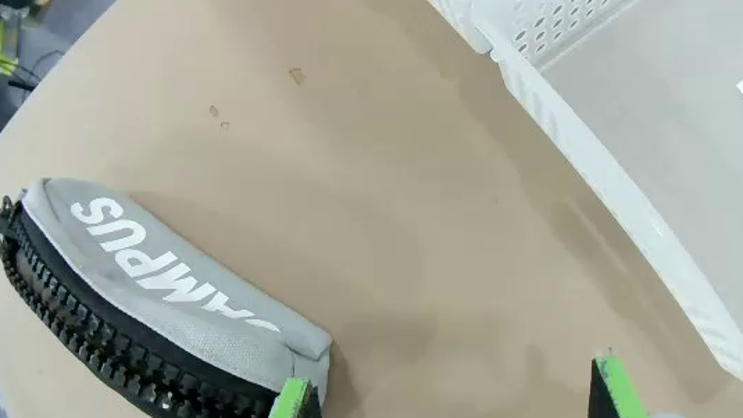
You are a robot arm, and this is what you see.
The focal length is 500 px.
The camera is 0.25 meters above the table.
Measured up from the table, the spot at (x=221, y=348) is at 0.08 meters.
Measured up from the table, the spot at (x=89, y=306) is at 0.10 meters.
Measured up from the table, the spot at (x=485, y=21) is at 0.08 meters.
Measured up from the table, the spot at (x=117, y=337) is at 0.10 meters.
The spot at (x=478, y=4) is 0.08 meters above the table.
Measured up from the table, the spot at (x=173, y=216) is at 0.00 meters.
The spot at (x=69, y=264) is 0.10 meters above the table.
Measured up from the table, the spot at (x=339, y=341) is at 0.00 meters.
